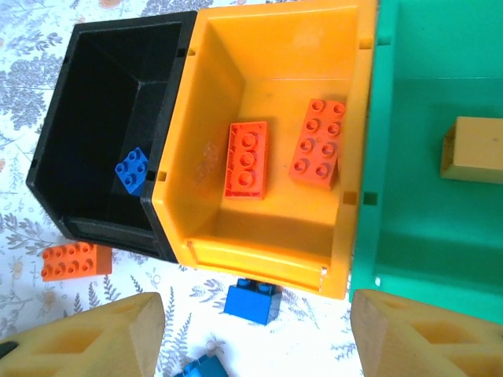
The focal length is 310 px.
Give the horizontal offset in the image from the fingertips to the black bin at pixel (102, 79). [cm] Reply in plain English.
The off-center distance of the black bin at pixel (102, 79) from the gripper centerline is 13.8 centimetres left.

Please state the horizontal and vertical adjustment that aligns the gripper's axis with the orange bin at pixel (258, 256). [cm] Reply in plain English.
The alignment correction needed for the orange bin at pixel (258, 256) in the tool frame is 0.3 centimetres right and 5.1 centimetres down.

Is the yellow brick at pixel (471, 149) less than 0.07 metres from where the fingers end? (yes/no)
No

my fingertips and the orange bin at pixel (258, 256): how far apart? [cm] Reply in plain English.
The orange bin at pixel (258, 256) lies roughly 10.3 centimetres from the fingertips.

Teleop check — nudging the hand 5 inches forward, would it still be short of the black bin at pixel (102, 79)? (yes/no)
Yes

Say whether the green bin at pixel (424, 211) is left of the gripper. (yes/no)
No

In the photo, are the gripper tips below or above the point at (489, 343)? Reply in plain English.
The gripper tips appear above the point at (489, 343) in the photo.

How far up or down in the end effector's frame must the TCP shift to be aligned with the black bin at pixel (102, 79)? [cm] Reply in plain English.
The up/down offset of the black bin at pixel (102, 79) from the tool axis, in the gripper's own frame, is 4.4 centimetres up.

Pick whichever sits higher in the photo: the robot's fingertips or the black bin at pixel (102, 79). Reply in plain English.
In the photo, the black bin at pixel (102, 79) appears higher than the robot's fingertips.

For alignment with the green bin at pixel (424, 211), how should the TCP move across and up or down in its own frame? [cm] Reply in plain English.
To center the green bin at pixel (424, 211) on the tool axis, the gripper moves 11.7 centimetres right and 3.1 centimetres down.

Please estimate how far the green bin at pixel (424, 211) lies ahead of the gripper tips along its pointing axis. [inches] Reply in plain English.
The approach-axis offset between the TCP and the green bin at pixel (424, 211) is 4.4 inches.

